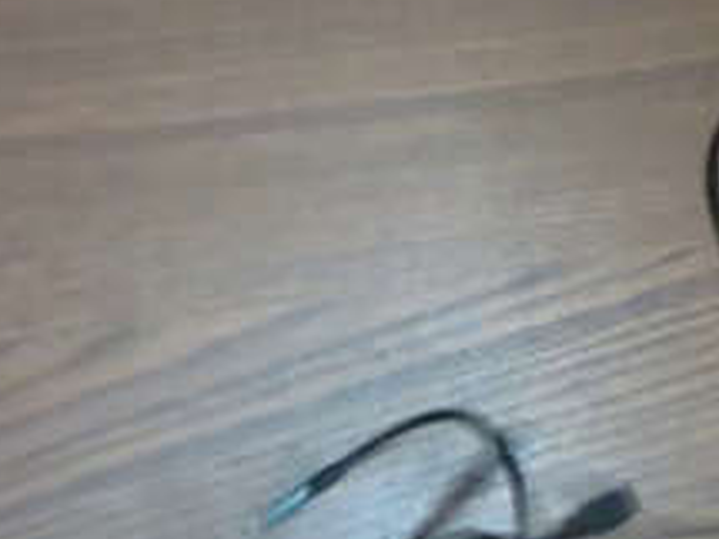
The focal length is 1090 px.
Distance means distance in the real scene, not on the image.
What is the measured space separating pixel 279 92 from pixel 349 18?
0.171ft

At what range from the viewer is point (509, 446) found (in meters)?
0.471

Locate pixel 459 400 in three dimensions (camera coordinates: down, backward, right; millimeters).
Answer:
(57, -477, 45)

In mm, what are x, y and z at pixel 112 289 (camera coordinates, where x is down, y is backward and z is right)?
(9, -486, -100)

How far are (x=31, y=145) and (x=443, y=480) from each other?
8.93 inches

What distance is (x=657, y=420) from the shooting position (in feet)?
1.567

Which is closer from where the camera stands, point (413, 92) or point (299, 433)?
point (299, 433)

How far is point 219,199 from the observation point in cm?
50.2

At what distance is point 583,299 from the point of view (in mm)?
495

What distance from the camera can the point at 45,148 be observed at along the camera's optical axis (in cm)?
50.5

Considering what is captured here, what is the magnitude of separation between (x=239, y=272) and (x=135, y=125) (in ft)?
0.267

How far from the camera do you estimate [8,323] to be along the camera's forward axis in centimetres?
47.9

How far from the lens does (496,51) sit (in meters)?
0.537

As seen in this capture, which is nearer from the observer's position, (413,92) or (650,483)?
(650,483)

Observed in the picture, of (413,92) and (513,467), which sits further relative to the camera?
(413,92)

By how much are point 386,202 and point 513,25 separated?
117 mm

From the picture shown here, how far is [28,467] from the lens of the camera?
1.508 ft

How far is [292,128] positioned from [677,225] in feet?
0.610

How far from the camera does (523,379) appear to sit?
0.482 metres

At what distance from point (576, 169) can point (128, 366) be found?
0.220 metres

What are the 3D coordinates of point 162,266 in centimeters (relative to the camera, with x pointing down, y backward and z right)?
(-0.1, -49.1, -8.0)
